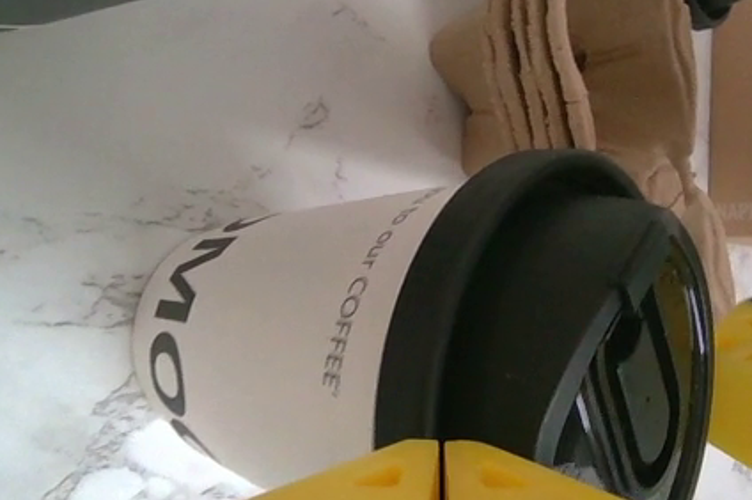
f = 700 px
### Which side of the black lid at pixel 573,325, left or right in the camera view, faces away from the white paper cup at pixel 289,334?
right

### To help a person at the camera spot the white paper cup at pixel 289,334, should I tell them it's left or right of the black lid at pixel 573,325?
left

